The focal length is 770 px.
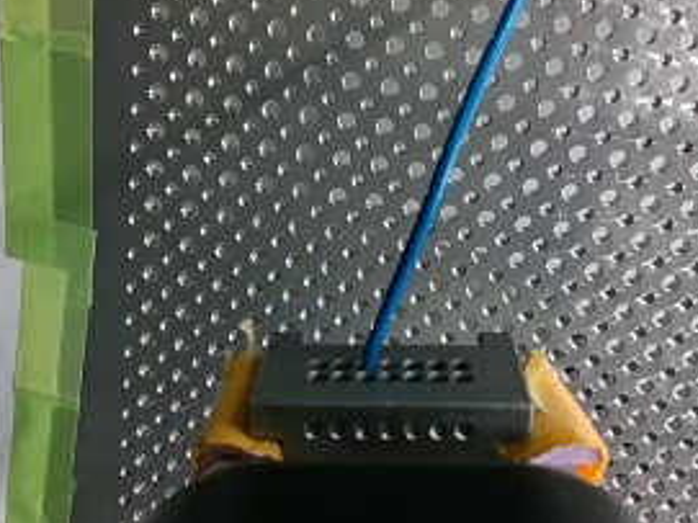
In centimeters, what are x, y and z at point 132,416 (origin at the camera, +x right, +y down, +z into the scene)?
(-12.9, 9.2, 46.9)

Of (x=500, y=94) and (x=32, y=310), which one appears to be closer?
(x=500, y=94)

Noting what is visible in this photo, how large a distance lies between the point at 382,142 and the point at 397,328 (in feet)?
0.339

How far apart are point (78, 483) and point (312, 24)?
31.2 centimetres

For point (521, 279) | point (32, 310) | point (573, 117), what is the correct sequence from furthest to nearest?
point (32, 310) > point (521, 279) > point (573, 117)

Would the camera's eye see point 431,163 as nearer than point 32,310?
Yes

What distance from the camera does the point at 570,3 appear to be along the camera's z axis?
0.371m

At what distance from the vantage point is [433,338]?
42.9cm

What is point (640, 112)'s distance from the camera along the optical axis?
380 mm

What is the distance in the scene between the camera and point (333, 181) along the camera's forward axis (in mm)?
412

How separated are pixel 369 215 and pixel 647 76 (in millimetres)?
155

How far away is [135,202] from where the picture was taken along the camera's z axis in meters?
0.429

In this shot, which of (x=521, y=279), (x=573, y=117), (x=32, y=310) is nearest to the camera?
(x=573, y=117)

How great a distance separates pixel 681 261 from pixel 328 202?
18.8cm

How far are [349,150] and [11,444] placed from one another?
11.05 inches

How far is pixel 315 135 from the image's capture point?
406mm

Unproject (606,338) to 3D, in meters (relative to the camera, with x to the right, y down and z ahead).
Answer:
(0.140, 0.042, 0.416)

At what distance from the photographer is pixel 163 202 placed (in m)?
0.427

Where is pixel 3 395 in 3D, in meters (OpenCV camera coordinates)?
(-0.208, 0.081, 0.479)

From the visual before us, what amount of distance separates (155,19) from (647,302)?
29.5cm

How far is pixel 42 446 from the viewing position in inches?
19.02

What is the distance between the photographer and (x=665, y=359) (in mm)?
415

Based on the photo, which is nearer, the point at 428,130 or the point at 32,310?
the point at 428,130
